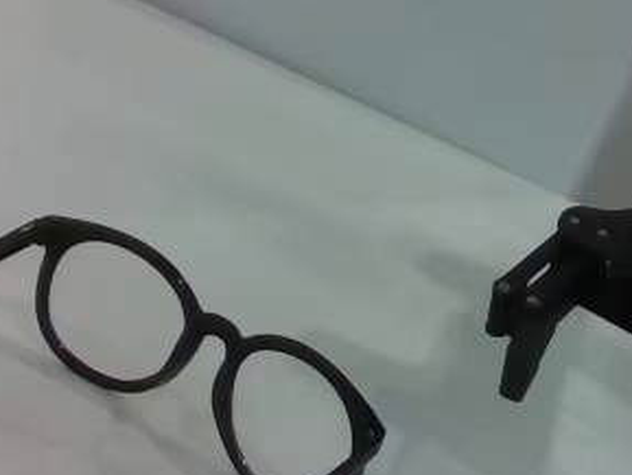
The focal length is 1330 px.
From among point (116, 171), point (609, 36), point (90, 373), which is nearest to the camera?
point (90, 373)

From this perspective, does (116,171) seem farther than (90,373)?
Yes

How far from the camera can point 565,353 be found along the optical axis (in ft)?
2.128

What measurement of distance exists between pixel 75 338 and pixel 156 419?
0.052 m

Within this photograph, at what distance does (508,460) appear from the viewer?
525mm

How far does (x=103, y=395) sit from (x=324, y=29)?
0.490m

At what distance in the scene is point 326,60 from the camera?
0.913 metres

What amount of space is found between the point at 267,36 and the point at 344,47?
5.5 cm

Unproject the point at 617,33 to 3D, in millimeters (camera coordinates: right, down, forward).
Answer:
(195, -132, 857)

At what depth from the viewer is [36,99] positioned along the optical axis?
0.700 m

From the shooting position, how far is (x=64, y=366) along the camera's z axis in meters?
0.473

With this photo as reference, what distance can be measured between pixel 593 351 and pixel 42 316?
302 millimetres

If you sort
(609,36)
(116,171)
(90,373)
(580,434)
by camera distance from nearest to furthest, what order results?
1. (90,373)
2. (580,434)
3. (116,171)
4. (609,36)

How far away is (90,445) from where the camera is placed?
436 millimetres

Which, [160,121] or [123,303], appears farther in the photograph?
[160,121]

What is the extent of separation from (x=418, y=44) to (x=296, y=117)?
0.111 metres

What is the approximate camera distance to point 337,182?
756 mm

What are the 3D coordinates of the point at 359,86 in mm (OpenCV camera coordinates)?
(30, -103, 911)

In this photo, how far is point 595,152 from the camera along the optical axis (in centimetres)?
89.1

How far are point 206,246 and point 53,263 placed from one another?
147mm

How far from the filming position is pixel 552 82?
875 millimetres

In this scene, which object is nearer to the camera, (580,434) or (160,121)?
(580,434)

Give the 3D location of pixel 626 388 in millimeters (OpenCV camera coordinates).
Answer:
(150, 73, 635)
